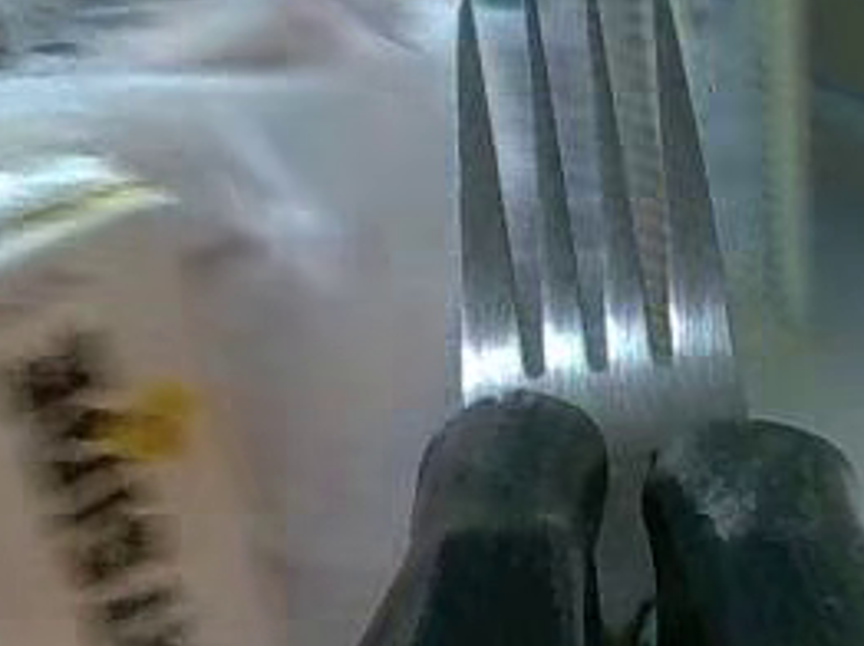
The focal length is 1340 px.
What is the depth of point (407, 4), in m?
0.23
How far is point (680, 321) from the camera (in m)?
0.12
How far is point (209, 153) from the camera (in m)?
0.19
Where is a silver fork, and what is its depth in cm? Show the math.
Position in the image: (641, 357)
Opposite edges: (462, 325), (723, 285)
Size in pixels = sqrt((723 - 462)^2 + (325 - 285)^2) = 264 px
True size ≈ 2.4 cm
Distance = focal length * true size / size in pixels = 1340 * 2.4 / 264 = 12.2 cm
